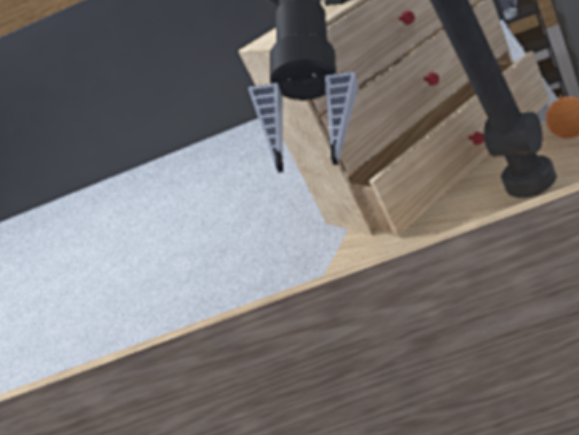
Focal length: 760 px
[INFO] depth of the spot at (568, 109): 1.4 m
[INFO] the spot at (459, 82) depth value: 1.5 m
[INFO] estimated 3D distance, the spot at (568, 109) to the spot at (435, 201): 0.3 m
